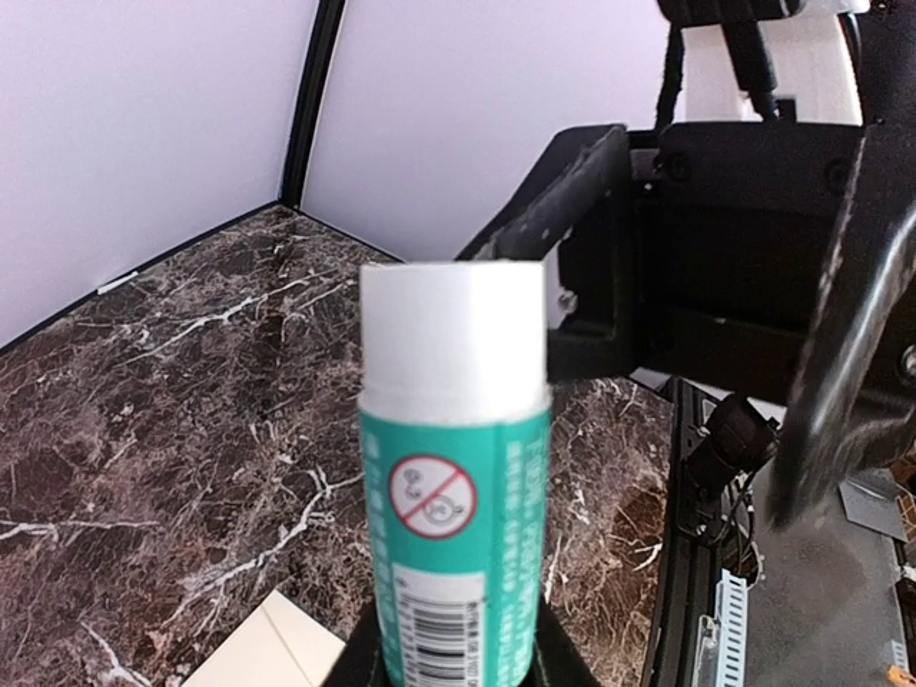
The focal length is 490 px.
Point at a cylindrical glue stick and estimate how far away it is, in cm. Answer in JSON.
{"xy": [455, 394], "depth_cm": 5.0}
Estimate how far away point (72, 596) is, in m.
0.26
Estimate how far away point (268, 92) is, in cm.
64.4
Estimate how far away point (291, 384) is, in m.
0.49
